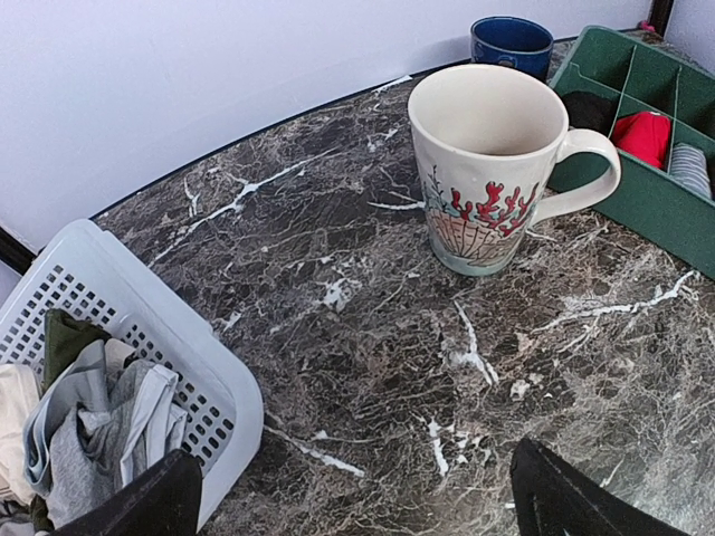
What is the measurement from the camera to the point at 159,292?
0.702 ft

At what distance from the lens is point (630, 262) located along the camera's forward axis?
269 mm

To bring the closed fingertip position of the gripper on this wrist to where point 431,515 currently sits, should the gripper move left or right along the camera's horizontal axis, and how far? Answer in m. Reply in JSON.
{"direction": "right", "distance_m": 0.053}

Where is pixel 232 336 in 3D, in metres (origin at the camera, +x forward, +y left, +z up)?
(0.308, 0.096, -0.056)

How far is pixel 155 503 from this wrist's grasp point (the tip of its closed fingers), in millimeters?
52

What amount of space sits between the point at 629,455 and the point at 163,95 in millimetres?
561

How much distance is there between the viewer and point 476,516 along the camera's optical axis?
0.21 metres

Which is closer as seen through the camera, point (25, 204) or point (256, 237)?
point (256, 237)

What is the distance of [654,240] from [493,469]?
24.4cm

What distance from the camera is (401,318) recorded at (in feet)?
0.95

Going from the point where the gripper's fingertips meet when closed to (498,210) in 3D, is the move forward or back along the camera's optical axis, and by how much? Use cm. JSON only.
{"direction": "forward", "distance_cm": 11.7}

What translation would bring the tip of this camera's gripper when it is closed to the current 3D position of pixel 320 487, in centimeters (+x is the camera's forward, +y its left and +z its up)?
(14.4, 2.2, -9.7)

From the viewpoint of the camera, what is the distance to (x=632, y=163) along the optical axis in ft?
0.74

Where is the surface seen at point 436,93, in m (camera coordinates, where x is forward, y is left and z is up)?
(0.219, -0.056, 0.111)

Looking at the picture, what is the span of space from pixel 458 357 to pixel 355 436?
0.09m

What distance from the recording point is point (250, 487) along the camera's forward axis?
0.24 m

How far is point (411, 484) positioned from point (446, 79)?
0.26 meters

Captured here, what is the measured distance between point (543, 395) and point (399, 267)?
0.15 meters

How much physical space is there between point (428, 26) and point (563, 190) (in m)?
0.28

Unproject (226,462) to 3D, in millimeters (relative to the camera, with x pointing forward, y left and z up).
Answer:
(157, 57, -90)

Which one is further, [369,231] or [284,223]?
[284,223]

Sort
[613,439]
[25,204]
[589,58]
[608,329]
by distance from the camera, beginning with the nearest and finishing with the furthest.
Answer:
[613,439]
[608,329]
[589,58]
[25,204]

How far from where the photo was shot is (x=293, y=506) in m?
0.23

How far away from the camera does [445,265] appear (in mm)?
304

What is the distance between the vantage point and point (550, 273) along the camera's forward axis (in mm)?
281

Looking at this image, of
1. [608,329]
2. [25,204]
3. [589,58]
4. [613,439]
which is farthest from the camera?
[25,204]

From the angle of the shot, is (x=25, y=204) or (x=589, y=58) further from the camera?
(x=25, y=204)
